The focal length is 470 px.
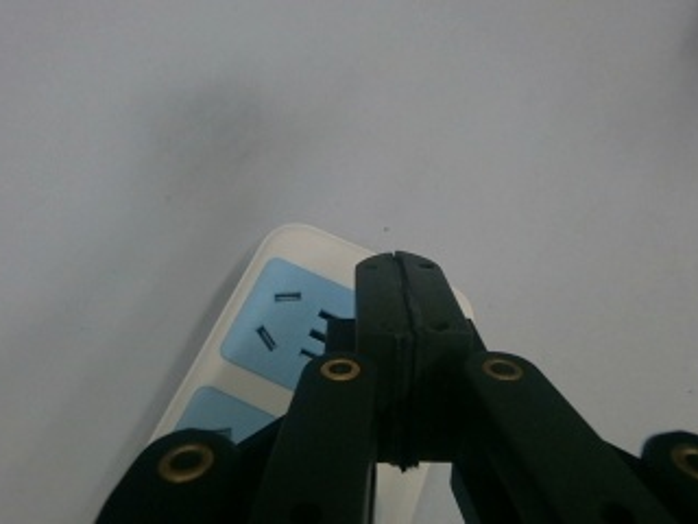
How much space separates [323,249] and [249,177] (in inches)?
2.41

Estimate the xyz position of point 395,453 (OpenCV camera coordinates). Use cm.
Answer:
(0.8, 3.2, 7.9)

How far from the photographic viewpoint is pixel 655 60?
0.783 feet

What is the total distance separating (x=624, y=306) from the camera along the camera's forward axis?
181 millimetres

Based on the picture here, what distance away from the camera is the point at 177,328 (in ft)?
0.54

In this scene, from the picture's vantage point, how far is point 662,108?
225mm

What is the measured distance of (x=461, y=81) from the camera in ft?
0.73

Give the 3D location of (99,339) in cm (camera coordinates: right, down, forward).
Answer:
(-8.5, 2.6, 16.0)

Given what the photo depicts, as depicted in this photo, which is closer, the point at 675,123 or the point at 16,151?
the point at 16,151

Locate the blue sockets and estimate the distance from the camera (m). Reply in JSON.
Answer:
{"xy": [297, 317], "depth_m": 0.139}

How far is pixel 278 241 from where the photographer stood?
149 mm

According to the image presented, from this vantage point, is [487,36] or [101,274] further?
[487,36]

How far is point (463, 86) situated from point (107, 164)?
160mm

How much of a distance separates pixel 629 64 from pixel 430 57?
10.2 cm

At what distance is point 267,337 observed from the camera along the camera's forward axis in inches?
5.38

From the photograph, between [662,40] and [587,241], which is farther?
[662,40]

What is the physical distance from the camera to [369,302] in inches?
3.33

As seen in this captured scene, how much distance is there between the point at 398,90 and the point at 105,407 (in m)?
0.17
